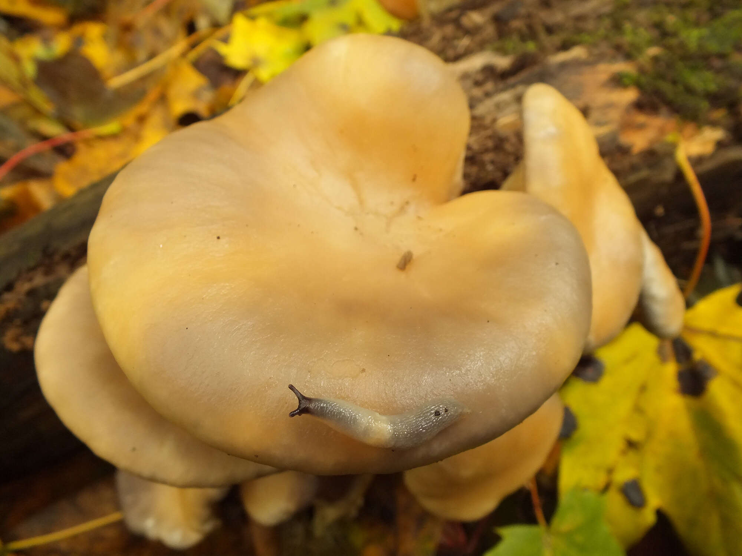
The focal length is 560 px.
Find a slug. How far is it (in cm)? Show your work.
Pixel: (382, 424)
Edge pixels: (288, 413), (466, 412)
Size in the image = √((466 - 288)² + (413 - 412)²) = 178 px
True size ≈ 2.2 cm
Depth = focal length · true size / size in the image = 560 · 2.2 / 178 = 6.9 cm
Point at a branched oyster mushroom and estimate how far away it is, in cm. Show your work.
Pixel: (314, 287)
Edge pixels: (40, 376), (563, 216)
Size in the image = √((563 - 40)² + (376 - 216)²) = 547 px
True size ≈ 8.4 cm
Depth = focal length · true size / size in the image = 560 · 8.4 / 547 = 8.6 cm
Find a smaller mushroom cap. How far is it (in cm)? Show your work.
Pixel: (596, 216)
Edge pixels: (529, 87), (660, 334)
Size in the image = √((660 - 529)² + (334 - 87)²) = 280 px
True size ≈ 5.7 cm
Depth = focal length · true size / size in the image = 560 · 5.7 / 280 = 11.4 cm
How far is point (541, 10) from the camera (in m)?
0.153
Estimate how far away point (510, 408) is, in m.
0.077
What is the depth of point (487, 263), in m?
0.089
